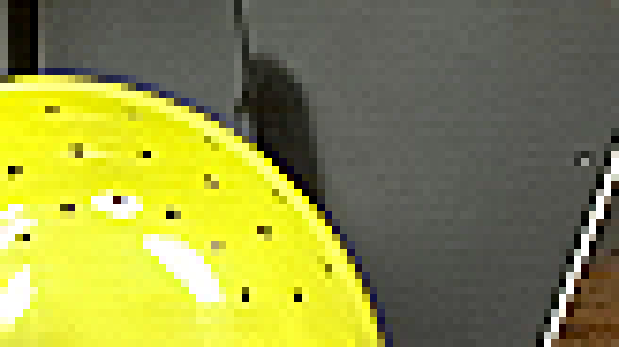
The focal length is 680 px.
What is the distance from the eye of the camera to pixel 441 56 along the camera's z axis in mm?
414

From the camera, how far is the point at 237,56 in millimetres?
483

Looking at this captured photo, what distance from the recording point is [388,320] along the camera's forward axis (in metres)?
0.41

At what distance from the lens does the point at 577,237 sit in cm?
37.5

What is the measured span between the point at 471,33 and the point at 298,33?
0.357ft

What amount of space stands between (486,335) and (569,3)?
0.639 feet

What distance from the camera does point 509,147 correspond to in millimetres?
396

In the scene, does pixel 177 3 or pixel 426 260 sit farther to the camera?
pixel 177 3

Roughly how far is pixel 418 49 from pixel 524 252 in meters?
0.13

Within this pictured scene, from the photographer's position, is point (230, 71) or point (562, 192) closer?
point (562, 192)

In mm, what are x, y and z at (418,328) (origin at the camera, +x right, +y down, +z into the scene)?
(61, 86, 399)

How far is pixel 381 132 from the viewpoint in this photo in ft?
1.37

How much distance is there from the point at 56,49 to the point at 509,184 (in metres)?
0.37

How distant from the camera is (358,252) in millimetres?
414

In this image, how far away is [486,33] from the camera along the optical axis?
408 mm

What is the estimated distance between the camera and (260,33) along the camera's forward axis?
1.463ft

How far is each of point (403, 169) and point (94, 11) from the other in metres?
0.29

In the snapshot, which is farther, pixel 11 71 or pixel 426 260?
pixel 11 71

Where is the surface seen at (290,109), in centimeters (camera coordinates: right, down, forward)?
(-1.2, -4.1, 43.5)

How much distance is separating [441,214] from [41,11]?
0.37 meters

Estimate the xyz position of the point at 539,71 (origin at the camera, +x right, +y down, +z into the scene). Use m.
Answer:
(0.132, -0.059, 0.396)
